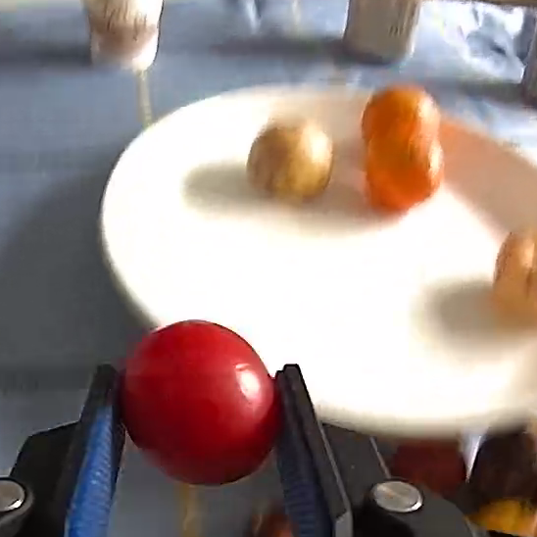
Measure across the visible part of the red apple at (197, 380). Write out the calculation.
Real span ~ 3.2 cm
Edges: (191, 320), (208, 485)
Span in the image = sqrt((208 - 191)**2 + (485 - 320)**2) = 166 px
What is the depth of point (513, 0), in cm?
131.0
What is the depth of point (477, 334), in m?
0.253
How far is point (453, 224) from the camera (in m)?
0.320
